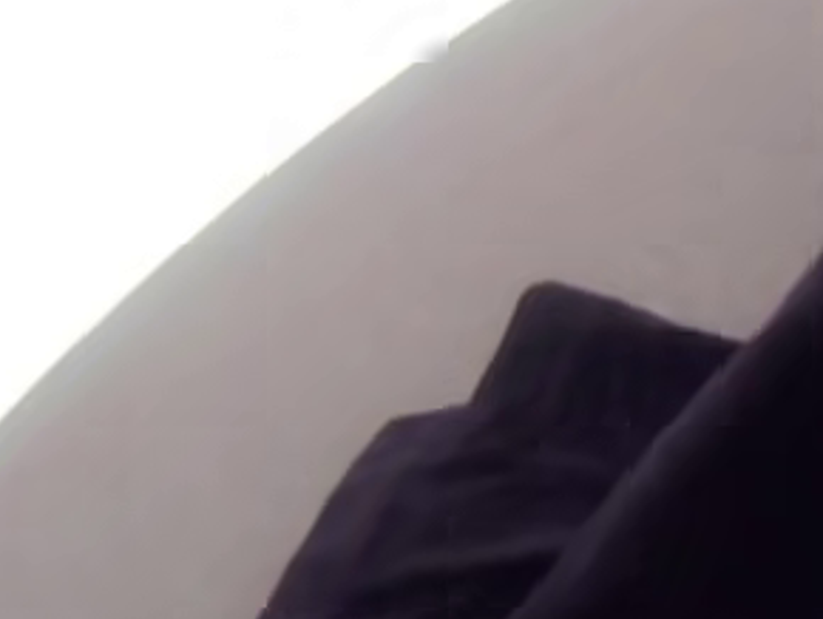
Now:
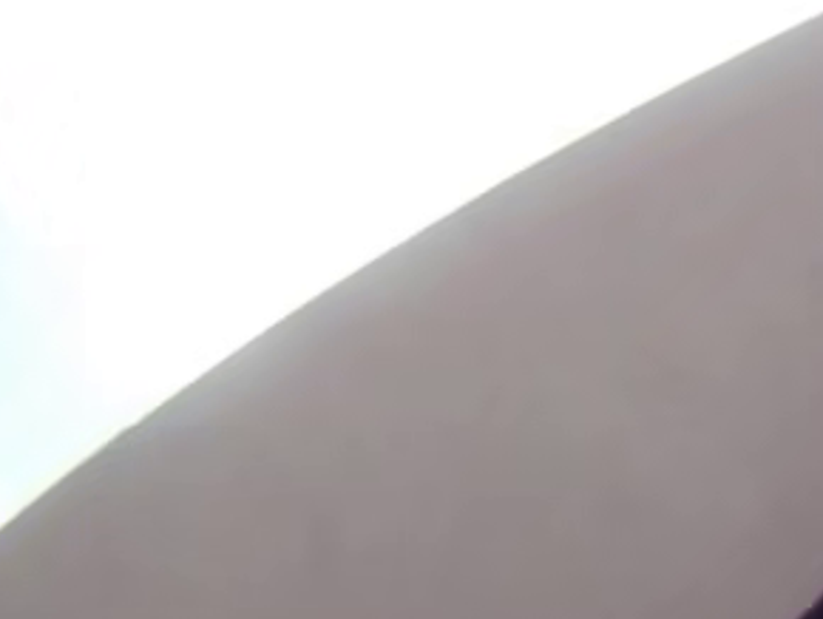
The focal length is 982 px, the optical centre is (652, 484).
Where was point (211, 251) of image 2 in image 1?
out of view
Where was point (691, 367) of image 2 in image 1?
[40, 607]
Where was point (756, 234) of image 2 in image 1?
[87, 489]
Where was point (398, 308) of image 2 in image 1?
out of view
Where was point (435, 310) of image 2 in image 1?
out of view
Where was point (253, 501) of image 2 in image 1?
out of view
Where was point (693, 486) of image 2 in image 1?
out of view
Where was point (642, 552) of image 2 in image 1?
out of view
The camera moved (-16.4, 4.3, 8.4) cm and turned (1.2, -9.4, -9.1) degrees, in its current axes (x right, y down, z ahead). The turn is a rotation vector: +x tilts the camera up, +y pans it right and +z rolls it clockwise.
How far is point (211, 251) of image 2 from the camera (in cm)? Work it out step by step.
Same point in image 1: out of view, so can't triangulate
Depth ≈ 33.0 cm
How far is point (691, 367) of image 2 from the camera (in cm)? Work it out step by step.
Same point in image 1: (40, 607)
Lens distortion: too large to triangulate
Depth ≈ 21.5 cm
